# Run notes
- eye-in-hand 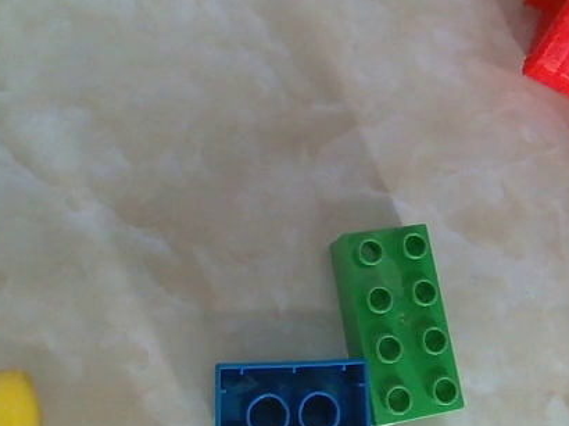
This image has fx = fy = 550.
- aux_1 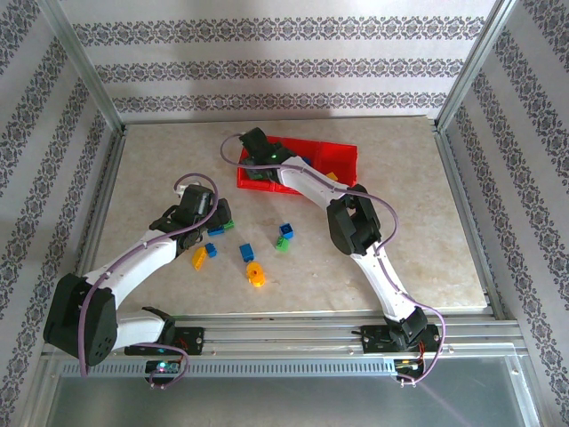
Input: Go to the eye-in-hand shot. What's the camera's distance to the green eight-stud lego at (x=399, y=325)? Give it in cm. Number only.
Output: 18.0
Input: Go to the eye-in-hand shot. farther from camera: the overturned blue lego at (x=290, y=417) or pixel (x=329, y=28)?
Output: pixel (x=329, y=28)
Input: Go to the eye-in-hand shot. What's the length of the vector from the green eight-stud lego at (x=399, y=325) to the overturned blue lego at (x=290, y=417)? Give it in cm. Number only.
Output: 4.6
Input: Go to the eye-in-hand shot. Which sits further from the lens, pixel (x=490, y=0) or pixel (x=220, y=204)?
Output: pixel (x=490, y=0)
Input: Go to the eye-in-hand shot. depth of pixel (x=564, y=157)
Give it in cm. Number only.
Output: 23.0
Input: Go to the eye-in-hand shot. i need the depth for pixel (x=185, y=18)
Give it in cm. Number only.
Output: 22.0
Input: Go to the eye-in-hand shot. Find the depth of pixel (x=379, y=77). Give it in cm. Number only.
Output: 22.6
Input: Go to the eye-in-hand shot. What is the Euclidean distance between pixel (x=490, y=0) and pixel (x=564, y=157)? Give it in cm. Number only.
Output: 8.0
